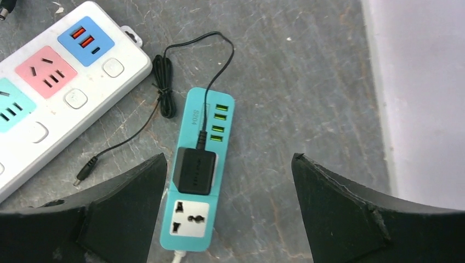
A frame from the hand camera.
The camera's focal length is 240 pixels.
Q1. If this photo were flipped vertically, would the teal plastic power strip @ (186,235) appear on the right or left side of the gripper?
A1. left

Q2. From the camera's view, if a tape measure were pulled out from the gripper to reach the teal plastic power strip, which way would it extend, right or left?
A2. left

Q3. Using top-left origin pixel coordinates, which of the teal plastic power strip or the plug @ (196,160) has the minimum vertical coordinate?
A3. the plug

